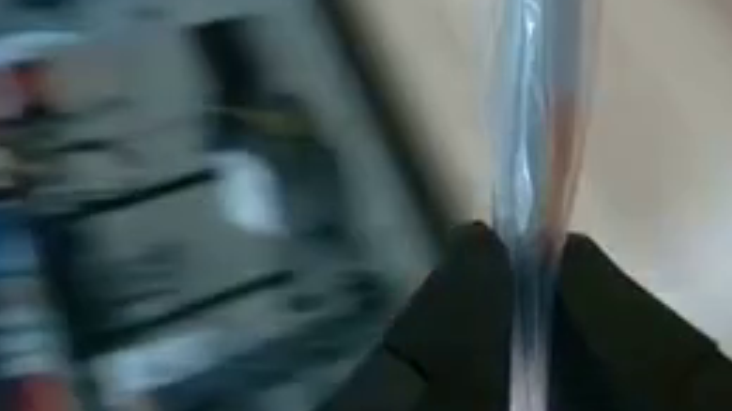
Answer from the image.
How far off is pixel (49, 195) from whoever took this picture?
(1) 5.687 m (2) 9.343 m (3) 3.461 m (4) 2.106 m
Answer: 3
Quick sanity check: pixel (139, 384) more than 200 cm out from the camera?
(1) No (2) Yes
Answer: 2
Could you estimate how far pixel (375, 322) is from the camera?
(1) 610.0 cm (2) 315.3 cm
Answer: 2
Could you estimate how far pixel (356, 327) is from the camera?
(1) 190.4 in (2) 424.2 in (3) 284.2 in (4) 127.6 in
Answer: 4
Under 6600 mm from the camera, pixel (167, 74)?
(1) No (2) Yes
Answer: 2
